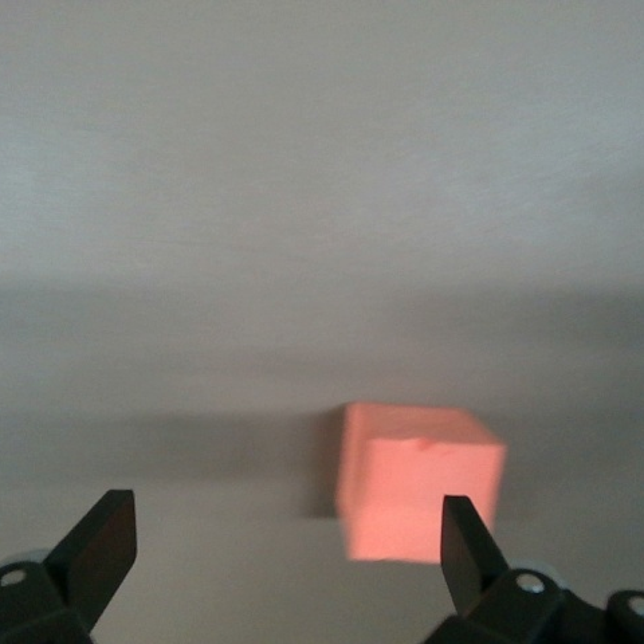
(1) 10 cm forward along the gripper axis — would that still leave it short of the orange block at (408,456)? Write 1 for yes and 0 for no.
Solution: 0
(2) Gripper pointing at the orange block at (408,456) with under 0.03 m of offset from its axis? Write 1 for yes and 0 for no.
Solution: 0
